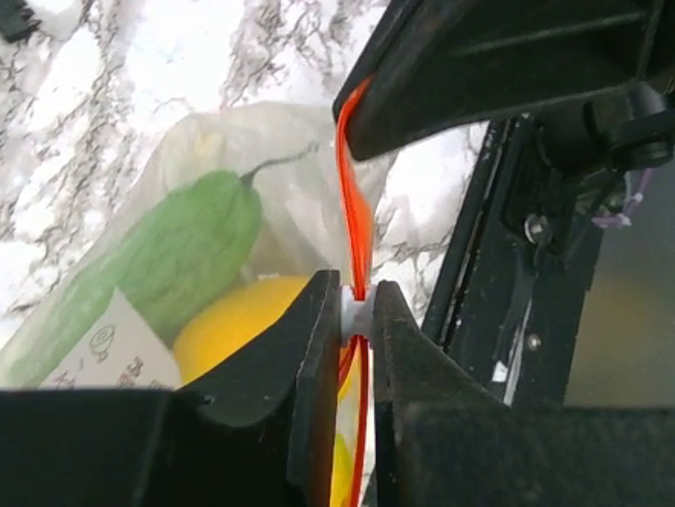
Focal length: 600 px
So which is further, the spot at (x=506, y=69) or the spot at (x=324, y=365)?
The spot at (x=506, y=69).
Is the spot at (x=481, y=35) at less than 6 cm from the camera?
Nope.
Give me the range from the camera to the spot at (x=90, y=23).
38.2 cm.
